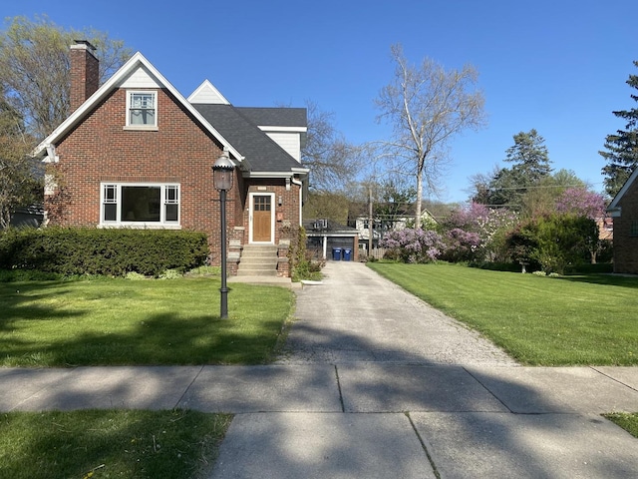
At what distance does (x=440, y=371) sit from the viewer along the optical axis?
5062 millimetres

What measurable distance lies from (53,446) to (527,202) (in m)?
50.7

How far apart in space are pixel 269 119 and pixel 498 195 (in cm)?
4888

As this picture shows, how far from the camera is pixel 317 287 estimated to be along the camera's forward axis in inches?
518

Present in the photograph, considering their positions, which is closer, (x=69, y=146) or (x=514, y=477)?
(x=514, y=477)

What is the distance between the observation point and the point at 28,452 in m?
3.02

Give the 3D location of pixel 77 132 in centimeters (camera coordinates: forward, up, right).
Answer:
(1529, 374, -845)

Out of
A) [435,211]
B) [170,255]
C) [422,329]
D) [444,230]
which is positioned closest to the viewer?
[422,329]

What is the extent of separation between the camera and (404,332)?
23.3ft

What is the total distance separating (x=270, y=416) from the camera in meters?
3.75

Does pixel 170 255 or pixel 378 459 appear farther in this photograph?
pixel 170 255

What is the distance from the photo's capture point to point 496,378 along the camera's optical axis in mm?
4828

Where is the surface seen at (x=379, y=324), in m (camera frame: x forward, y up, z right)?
(7.75, -1.51, 1.07)

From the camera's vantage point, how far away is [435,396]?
4.27 metres

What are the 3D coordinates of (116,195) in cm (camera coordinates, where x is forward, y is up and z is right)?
(1545, 157, -716)

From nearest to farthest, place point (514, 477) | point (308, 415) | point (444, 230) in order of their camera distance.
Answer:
1. point (514, 477)
2. point (308, 415)
3. point (444, 230)

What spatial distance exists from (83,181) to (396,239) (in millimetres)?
23647

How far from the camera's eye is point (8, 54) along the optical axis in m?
27.8

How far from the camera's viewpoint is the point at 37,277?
12.8m

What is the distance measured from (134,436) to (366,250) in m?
41.4

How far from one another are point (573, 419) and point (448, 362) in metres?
1.79

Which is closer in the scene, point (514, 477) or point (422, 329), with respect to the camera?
point (514, 477)

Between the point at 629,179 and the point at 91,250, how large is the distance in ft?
79.9
